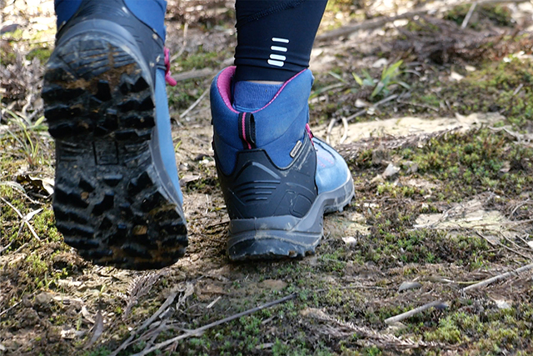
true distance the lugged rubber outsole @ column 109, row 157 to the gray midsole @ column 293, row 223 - 229 millimetres
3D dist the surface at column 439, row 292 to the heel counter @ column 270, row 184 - 200 millimetres
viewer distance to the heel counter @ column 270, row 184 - 822 millimetres
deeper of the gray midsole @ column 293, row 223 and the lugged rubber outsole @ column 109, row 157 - the gray midsole
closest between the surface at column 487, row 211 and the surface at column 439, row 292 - the surface at column 439, row 292
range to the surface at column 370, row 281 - 780 millimetres
